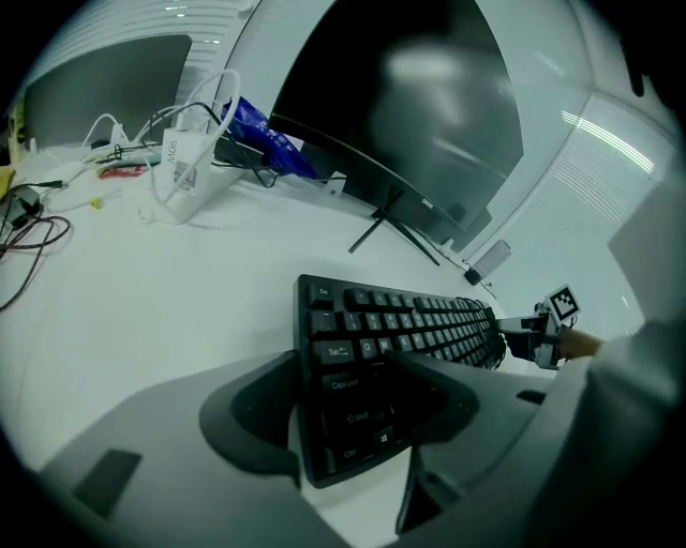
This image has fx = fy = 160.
<question>I'd like the distance from the camera to point [312, 351]. Round it.</question>
<answer>~8 cm</answer>
<question>Guess how far point [302, 330] is from the lens. Round it.</question>
<answer>~9 cm</answer>
<question>Measure how far point [302, 330] and point [368, 298] are from each other. Round it.</question>
<answer>~5 cm</answer>
<question>How much distance separates the camera from point [248, 291]? Round it.</question>
<answer>~13 cm</answer>
<question>Please report the distance between the lens and point [394, 257]. Round it.</question>
<answer>~31 cm</answer>
<question>Compare the depth of point [368, 298] and point [354, 356]; which is closer to the camera?</question>
<answer>point [354, 356]</answer>
